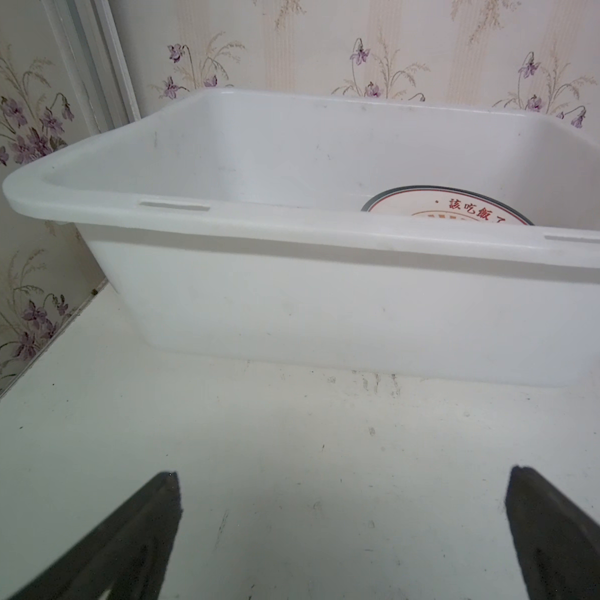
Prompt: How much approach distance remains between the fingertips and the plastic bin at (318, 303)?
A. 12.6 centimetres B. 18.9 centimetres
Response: A.

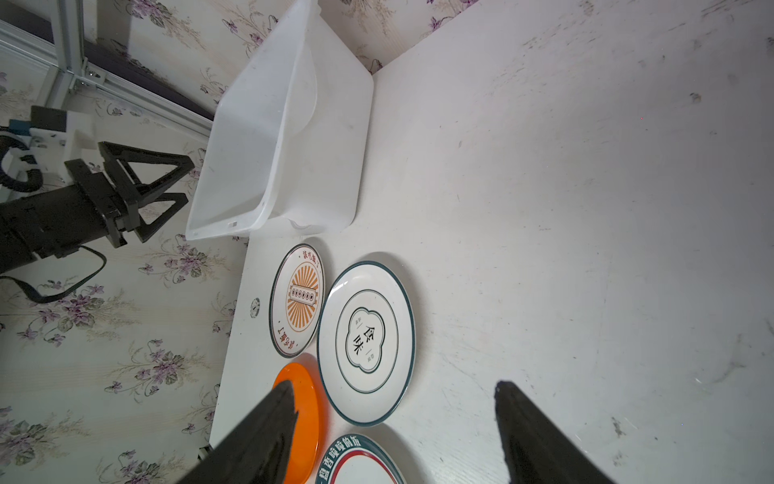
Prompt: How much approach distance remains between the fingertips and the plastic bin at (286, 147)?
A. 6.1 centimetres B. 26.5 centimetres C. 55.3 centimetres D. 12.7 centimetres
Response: B.

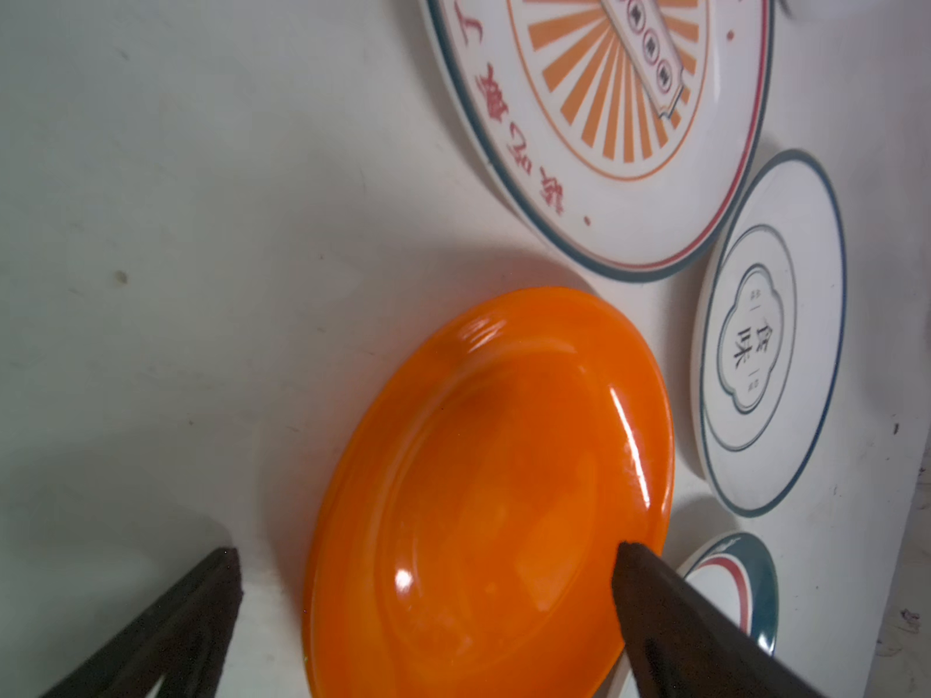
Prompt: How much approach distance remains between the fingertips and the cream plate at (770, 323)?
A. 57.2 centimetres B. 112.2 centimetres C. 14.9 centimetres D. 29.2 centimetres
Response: C.

